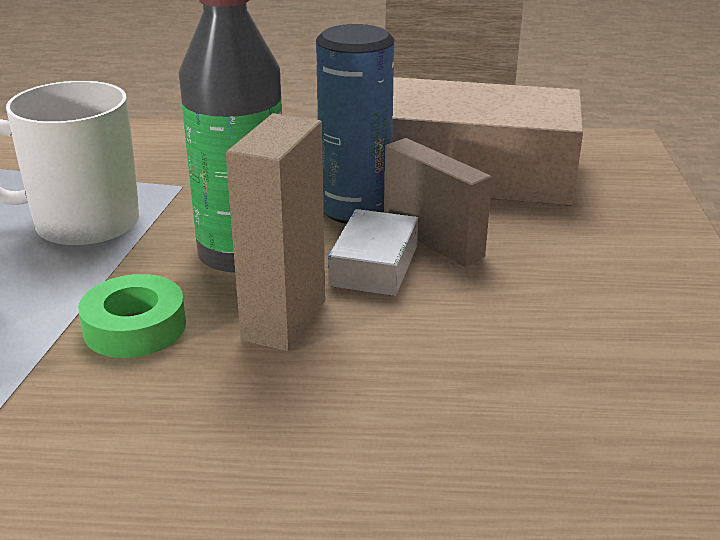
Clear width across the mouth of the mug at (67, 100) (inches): 3 in
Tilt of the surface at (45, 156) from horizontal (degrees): 89 deg
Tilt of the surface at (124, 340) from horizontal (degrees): 90 deg
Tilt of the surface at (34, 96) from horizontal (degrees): 90 deg
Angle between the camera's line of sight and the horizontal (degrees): 32 deg
